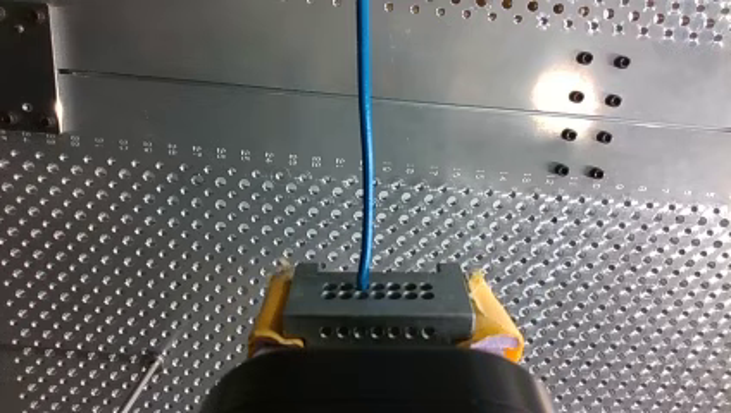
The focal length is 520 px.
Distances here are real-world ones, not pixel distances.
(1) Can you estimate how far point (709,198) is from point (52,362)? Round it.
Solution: ~24 inches
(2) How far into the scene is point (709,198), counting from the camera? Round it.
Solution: ~18 inches
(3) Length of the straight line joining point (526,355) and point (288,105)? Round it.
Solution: ~13 inches
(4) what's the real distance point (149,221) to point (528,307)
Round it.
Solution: ~14 inches
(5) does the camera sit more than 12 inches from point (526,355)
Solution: yep
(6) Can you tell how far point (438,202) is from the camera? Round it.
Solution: ~18 inches
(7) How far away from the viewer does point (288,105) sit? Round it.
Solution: ~17 inches
